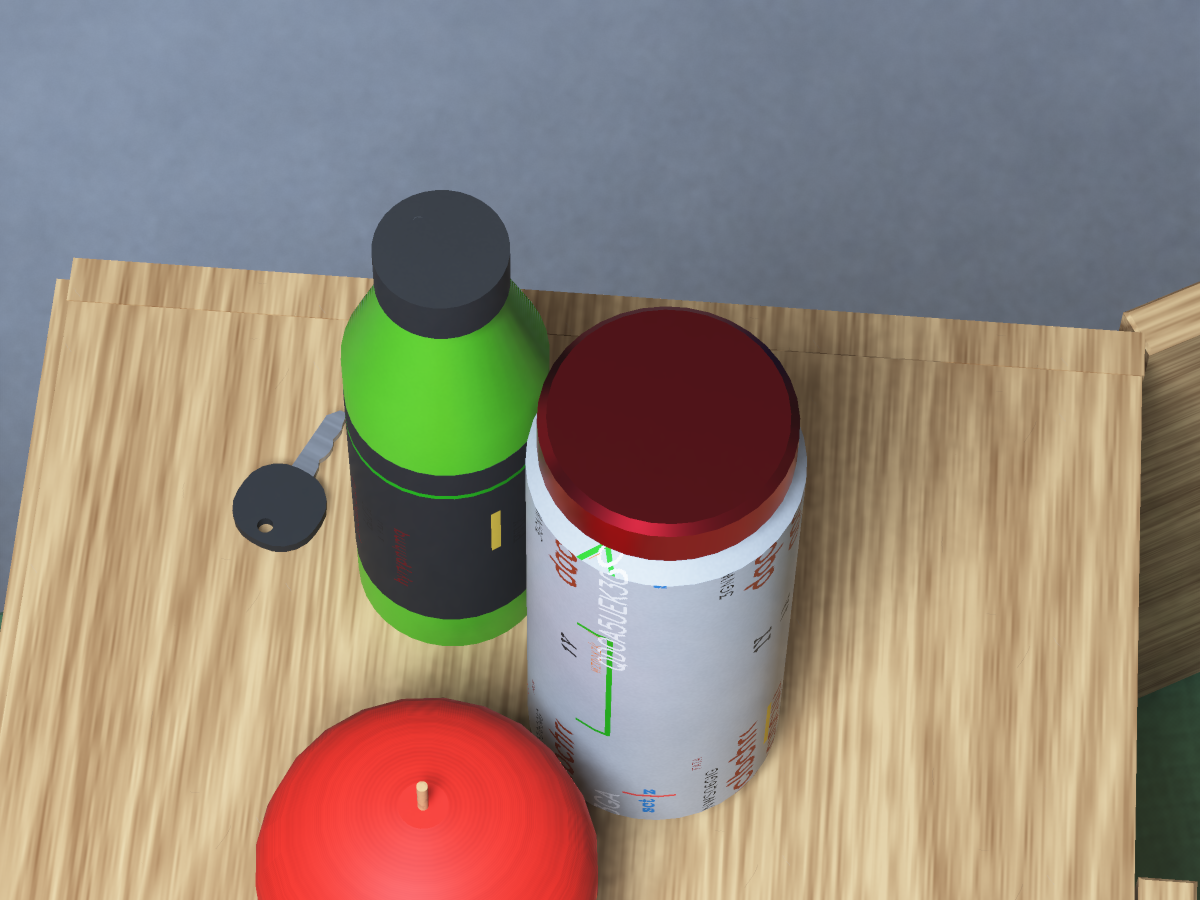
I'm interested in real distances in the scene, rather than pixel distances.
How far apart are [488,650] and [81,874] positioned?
113 millimetres

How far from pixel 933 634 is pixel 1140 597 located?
0.193m

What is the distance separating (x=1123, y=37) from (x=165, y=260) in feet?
1.747

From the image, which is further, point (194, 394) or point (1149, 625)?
point (1149, 625)

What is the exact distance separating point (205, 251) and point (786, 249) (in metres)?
0.306

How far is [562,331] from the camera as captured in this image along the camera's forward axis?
1069mm

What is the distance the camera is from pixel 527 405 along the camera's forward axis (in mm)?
941

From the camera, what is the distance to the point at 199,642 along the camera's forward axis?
3.368ft

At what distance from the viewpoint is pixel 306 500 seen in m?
1.042

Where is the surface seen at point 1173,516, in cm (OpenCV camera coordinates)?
(15.9, 1.8, 116.7)

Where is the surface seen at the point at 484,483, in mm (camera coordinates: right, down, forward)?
(-26, 8, 956)

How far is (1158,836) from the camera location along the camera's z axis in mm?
1259

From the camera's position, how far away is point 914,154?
2.246 meters

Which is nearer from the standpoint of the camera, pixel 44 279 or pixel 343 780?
pixel 343 780

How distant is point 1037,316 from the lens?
7.213 feet

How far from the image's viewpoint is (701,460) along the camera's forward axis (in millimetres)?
882

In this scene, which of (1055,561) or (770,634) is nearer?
(770,634)
